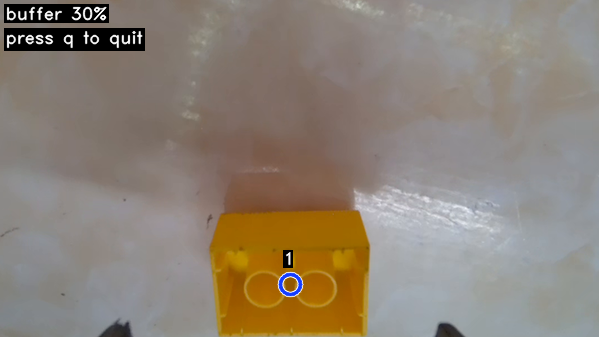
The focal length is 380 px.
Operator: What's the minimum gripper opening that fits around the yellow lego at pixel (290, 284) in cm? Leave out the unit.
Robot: 4.7
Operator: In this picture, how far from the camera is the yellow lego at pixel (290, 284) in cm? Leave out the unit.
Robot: 11.7
